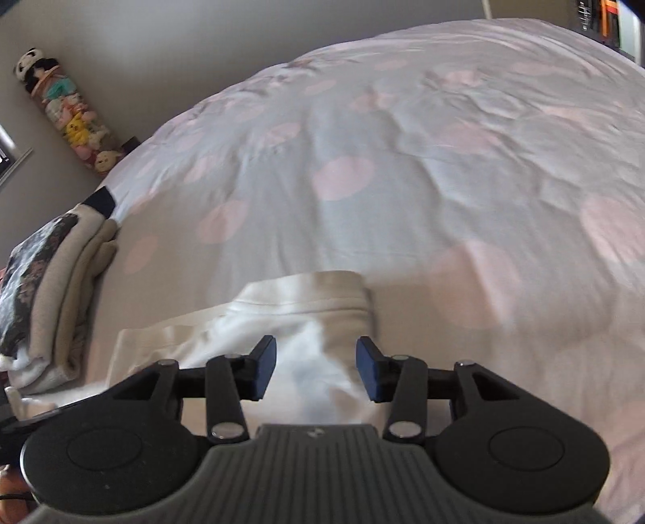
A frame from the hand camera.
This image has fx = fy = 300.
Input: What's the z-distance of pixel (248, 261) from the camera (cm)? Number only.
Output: 29.5
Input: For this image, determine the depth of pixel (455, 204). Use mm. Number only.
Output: 244
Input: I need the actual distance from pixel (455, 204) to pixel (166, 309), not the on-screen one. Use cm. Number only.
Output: 31.4
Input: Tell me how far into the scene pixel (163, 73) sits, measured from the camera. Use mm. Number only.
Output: 1282
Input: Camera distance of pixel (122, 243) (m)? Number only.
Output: 0.443
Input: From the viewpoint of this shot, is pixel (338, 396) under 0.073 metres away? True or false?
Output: False.
